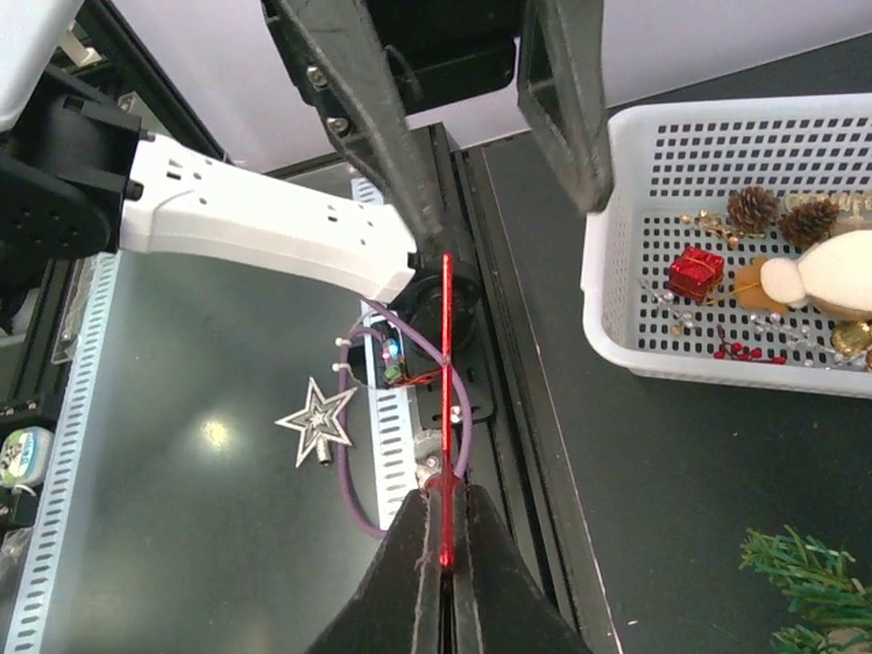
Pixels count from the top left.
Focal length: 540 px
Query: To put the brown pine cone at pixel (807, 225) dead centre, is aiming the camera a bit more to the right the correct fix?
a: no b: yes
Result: b
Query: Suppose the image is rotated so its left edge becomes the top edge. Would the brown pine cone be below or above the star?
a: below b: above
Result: a
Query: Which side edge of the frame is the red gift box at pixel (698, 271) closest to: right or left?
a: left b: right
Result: b
